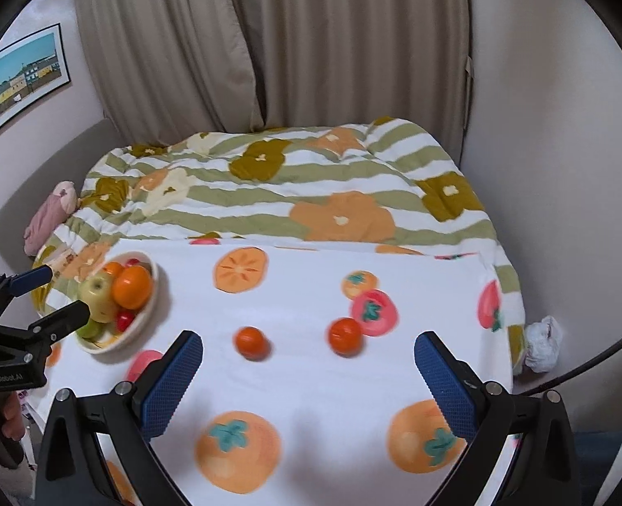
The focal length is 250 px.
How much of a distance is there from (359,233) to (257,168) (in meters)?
0.486

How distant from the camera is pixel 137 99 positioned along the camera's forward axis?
3.429 ft

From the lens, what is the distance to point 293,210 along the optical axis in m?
0.710

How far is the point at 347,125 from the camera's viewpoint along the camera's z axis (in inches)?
43.67

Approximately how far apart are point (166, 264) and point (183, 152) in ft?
3.600

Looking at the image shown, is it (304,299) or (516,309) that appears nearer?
(304,299)

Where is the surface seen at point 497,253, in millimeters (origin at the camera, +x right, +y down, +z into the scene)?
(454, -4, 492)

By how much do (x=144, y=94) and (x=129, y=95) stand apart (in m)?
0.121

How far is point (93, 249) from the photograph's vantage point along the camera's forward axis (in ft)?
2.404

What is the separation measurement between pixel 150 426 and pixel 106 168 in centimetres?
147.7

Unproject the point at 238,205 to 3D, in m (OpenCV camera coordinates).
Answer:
(-0.231, -0.155, 0.780)

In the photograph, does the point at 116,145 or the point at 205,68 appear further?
the point at 116,145

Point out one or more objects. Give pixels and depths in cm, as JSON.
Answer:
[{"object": "fruit bowl", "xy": [149, 305], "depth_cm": 28.5}]

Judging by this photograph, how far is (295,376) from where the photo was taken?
24.6 cm

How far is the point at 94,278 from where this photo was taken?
25.3 cm

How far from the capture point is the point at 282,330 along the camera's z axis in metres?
0.285

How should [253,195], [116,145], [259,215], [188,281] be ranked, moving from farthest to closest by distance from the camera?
[116,145] > [253,195] > [259,215] > [188,281]

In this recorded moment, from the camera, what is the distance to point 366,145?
38.92 inches
